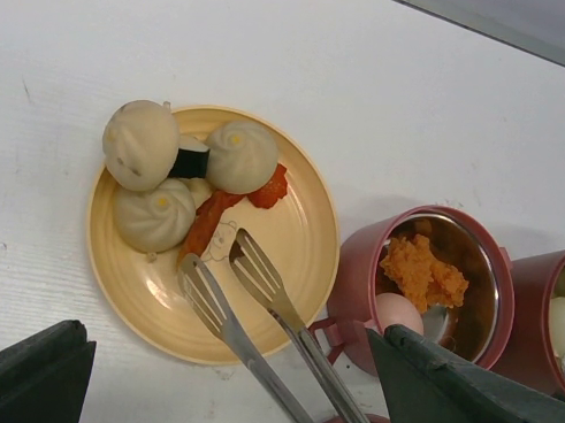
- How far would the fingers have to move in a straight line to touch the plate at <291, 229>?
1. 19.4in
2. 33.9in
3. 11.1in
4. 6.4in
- 3. 11.1in
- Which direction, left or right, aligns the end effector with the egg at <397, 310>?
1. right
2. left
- 1. right
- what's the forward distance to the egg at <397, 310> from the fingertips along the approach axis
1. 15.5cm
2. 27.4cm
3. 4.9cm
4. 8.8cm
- 1. 15.5cm
